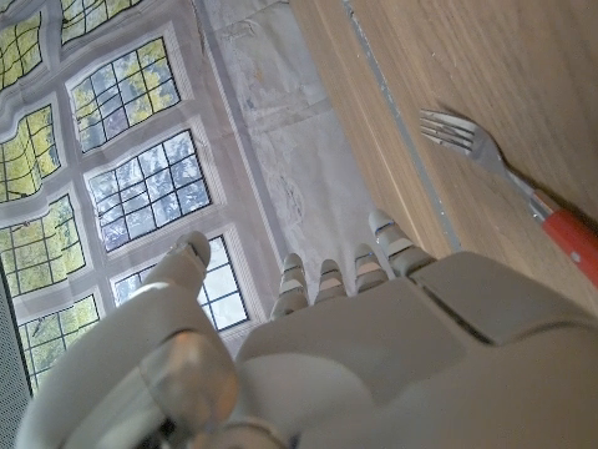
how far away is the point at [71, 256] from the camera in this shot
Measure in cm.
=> 61.8 cm
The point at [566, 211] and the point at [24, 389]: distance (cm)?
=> 157.9 cm
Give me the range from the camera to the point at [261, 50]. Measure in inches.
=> 23.7 in
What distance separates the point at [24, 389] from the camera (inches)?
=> 39.4 in
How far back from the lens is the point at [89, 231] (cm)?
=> 60.6 cm
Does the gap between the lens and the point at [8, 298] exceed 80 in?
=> no
